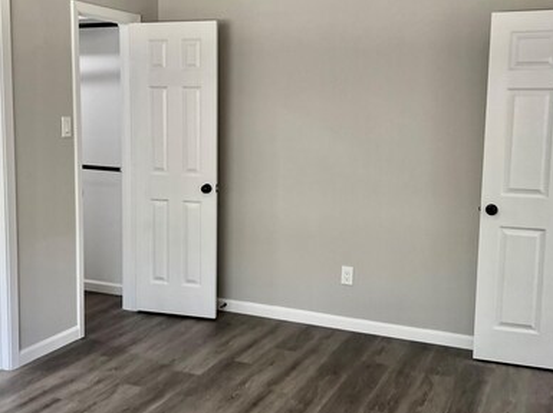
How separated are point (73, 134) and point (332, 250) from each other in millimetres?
1893

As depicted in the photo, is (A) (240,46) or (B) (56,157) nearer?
(B) (56,157)

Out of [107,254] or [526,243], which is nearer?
[526,243]

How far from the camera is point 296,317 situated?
14.8 ft

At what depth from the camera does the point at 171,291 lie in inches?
177

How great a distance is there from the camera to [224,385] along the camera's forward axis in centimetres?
345

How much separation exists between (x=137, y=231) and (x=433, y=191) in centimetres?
208

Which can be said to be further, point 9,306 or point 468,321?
point 468,321

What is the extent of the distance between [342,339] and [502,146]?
5.20ft

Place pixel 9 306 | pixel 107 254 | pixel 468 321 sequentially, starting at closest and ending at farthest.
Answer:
pixel 9 306 → pixel 468 321 → pixel 107 254

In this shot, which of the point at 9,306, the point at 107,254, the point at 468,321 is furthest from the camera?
the point at 107,254

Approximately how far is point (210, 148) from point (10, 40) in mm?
1499

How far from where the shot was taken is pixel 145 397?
326cm

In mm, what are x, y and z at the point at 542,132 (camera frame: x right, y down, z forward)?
(1489, -420, 3629)

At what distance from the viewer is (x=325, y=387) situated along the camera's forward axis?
3470 millimetres

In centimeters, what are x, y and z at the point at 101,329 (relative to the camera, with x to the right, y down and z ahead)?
(-120, 84, 422)

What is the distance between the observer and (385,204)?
4.17 metres

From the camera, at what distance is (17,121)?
11.1 feet

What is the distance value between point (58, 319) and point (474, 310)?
2589mm

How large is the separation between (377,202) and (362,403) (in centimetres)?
139

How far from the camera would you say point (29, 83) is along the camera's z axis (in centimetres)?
345

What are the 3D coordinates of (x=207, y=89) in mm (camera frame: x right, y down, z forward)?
(-474, -803, 4221)

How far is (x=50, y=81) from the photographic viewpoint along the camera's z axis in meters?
3.59
